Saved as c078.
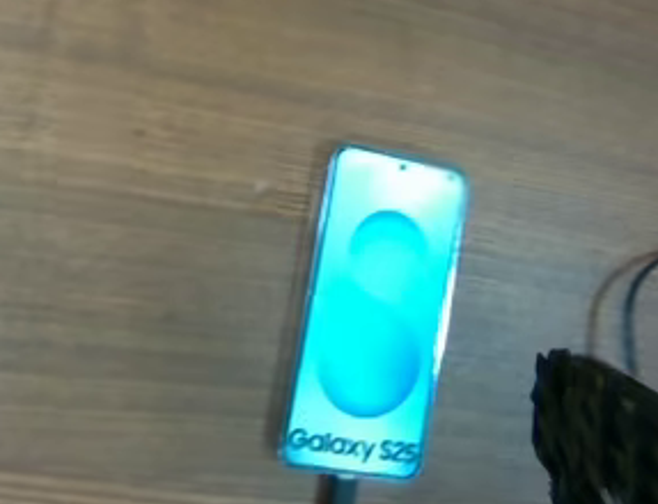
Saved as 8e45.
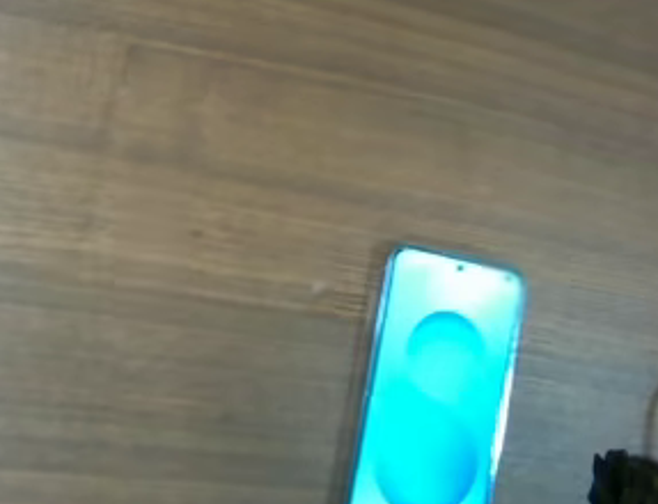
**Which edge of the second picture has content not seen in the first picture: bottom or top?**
top

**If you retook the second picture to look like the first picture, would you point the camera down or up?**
down

